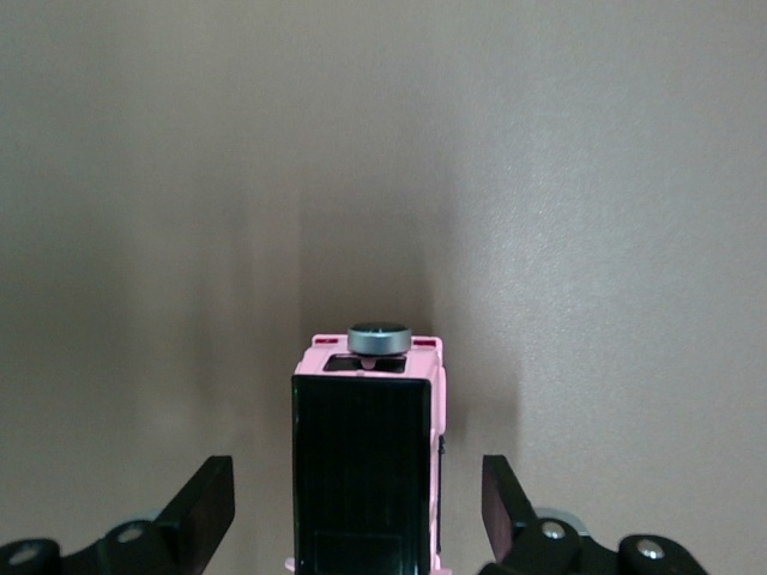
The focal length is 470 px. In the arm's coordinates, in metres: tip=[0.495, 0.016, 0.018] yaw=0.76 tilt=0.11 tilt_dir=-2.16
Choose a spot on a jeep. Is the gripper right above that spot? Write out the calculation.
Jeep: pixel (366, 467)
Spot straight below the gripper: (358, 468)
Offset right in the picture ≈ 0.007 m
Offset up in the picture ≈ 0.014 m
Picture right, in the arm's axes = (cos(yaw), sin(yaw)) = (cos(0.76), sin(0.76)) = (0.725, 0.689)
Picture up, in the arm's axes = (-sin(yaw), cos(yaw)) = (-0.689, 0.725)
Move = offset right * picture right + offset up * picture up = 0.007 * (0.725, 0.689) + 0.014 * (-0.689, 0.725) = (-0.005, 0.015) m
New position = tip + move = (0.495, 0.016) + (-0.005, 0.015) = (0.490, 0.031) m
Length of the move = sqrt((-0.005)^2 + 0.015^2) = 0.016 m
Lined up (within 0.02 m)? 0.016 < 0.02, so yes
